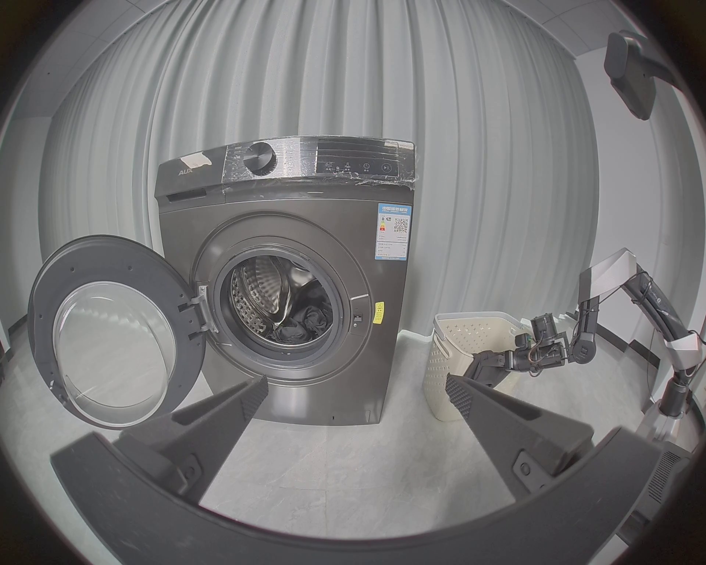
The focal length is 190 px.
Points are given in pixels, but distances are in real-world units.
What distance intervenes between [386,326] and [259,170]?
0.425 m

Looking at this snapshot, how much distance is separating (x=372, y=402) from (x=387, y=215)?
542 mm

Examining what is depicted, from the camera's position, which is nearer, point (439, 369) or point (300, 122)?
point (439, 369)

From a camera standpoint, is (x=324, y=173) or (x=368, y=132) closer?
(x=324, y=173)

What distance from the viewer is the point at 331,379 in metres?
0.493

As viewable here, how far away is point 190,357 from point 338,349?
1.253 feet

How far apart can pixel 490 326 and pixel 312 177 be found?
2.907 ft

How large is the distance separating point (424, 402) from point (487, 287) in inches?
31.01

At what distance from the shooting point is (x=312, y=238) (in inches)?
14.70

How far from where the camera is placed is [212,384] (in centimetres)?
50.2

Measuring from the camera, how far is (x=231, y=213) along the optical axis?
0.340 metres

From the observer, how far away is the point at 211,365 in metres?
0.471

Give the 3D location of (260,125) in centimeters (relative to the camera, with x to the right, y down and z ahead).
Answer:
(-44.9, -76.2, 71.0)

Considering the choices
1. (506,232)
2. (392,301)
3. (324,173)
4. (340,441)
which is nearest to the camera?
(324,173)

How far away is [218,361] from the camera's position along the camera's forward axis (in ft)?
1.519

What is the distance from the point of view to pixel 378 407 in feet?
1.807

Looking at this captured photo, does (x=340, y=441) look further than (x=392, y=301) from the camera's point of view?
Yes

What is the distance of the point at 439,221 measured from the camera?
0.910m

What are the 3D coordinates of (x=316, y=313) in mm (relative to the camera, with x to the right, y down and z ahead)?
(-135, 118, 702)

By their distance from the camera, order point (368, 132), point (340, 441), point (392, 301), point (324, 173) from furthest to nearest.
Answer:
point (368, 132), point (340, 441), point (392, 301), point (324, 173)

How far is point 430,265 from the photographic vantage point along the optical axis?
39.40 inches

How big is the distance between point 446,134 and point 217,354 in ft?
4.291

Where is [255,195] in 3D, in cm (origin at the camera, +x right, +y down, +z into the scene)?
(-18.9, -16.9, 32.8)
